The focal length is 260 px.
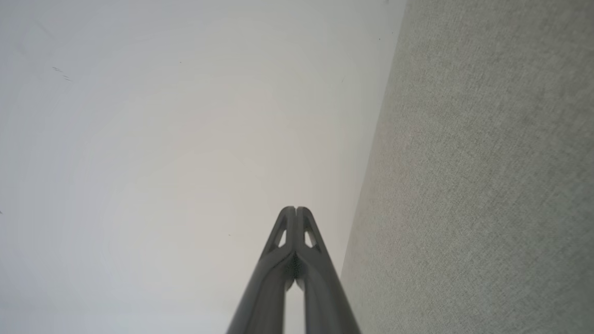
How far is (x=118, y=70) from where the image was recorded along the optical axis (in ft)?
1.626

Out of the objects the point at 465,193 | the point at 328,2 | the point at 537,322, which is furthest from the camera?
the point at 328,2

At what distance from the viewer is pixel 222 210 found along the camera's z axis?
2.094ft

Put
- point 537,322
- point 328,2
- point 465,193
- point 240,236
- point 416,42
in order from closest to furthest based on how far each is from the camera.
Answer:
point 537,322, point 465,193, point 416,42, point 328,2, point 240,236

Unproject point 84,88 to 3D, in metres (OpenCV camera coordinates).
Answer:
(-0.424, -0.158, 0.494)

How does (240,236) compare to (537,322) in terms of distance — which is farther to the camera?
(240,236)

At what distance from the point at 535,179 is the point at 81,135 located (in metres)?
0.707

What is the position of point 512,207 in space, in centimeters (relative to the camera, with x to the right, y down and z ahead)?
(11.9, 2.2, 14.1)

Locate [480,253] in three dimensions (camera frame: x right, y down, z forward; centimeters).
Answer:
(11.7, 5.5, 16.3)

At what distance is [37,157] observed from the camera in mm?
525

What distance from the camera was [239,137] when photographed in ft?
1.828

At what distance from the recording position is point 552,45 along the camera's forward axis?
0.118m

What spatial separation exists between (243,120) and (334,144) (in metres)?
0.209

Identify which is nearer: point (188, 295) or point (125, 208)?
point (125, 208)

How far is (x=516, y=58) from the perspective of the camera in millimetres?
138

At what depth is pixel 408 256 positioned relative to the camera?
253mm

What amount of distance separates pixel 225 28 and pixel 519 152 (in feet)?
1.719

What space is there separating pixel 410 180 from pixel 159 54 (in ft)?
1.675

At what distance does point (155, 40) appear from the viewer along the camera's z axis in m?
0.488

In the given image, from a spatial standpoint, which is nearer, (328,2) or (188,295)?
(328,2)

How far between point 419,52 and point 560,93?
0.150m

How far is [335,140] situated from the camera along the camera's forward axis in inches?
23.05

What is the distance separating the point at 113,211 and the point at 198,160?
254mm
